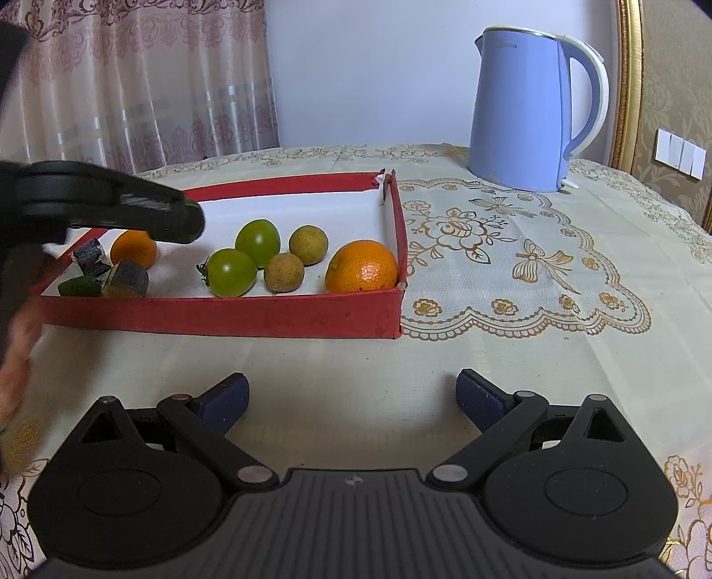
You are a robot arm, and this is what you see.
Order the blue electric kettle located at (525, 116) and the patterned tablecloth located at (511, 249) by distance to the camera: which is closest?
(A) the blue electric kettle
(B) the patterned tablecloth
B
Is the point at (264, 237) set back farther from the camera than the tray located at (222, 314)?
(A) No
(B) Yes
B
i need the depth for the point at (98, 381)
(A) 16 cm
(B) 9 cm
A
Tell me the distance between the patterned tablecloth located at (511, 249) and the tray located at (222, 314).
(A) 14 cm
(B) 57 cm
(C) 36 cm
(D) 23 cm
D
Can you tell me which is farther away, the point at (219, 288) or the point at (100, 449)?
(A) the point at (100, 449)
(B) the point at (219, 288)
B
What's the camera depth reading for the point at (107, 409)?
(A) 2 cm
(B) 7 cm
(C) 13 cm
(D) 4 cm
B
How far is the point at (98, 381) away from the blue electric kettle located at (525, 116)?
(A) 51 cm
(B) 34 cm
A
